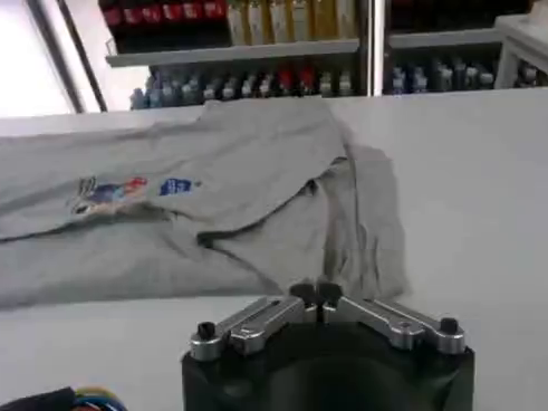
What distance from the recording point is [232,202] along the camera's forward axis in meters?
0.365

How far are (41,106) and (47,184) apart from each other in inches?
86.89

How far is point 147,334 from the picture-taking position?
254mm

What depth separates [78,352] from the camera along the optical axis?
0.250 metres

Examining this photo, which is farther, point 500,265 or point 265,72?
point 265,72

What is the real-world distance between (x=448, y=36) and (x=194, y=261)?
116.6 centimetres

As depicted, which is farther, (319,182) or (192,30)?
(192,30)

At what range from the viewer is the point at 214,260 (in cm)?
30.4

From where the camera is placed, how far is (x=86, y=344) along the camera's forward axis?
25.4 centimetres

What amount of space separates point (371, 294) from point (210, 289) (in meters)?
0.117

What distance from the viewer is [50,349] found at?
0.255 metres

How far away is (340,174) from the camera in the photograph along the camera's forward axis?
38.7 cm

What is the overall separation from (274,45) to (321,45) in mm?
159

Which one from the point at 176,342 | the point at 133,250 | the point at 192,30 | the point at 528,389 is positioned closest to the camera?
the point at 528,389

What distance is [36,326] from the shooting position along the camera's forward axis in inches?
10.74

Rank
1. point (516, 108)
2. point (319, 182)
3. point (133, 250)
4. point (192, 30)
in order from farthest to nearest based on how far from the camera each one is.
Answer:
point (192, 30), point (516, 108), point (319, 182), point (133, 250)

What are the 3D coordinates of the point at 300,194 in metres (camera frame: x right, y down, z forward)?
(0.027, -0.010, 0.364)

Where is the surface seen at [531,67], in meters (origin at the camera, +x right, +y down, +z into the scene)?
(0.845, -0.453, 1.141)

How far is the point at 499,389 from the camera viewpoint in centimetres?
18.8

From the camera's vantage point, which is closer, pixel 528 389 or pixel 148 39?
pixel 528 389

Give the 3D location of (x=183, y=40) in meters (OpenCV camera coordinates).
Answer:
(-0.309, -0.568, 1.317)

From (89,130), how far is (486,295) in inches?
22.56

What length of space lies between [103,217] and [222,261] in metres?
0.148
